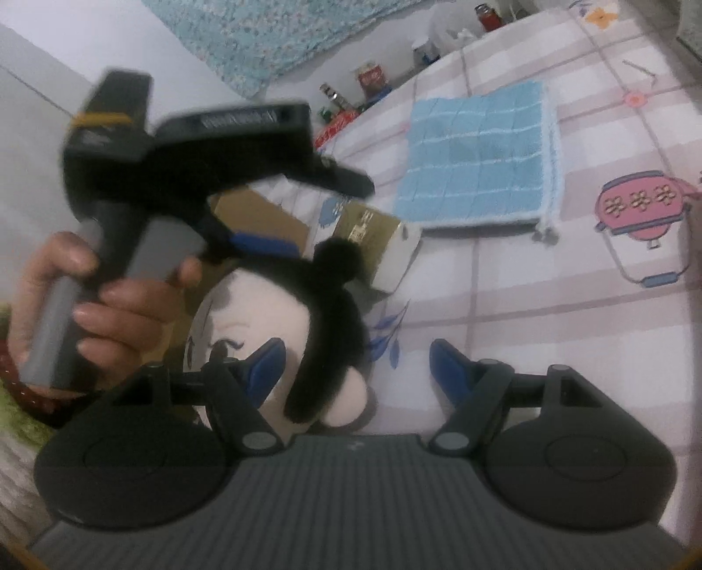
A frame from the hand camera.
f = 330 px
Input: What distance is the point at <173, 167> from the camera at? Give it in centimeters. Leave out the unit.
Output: 12.9
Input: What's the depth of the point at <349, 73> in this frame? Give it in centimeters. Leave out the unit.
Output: 150.4
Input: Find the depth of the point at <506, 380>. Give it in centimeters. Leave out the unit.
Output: 8.0
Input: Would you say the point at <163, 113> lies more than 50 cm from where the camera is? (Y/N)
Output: Y.
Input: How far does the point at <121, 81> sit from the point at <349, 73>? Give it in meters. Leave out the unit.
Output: 1.672
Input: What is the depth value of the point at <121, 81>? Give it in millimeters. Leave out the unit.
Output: 124
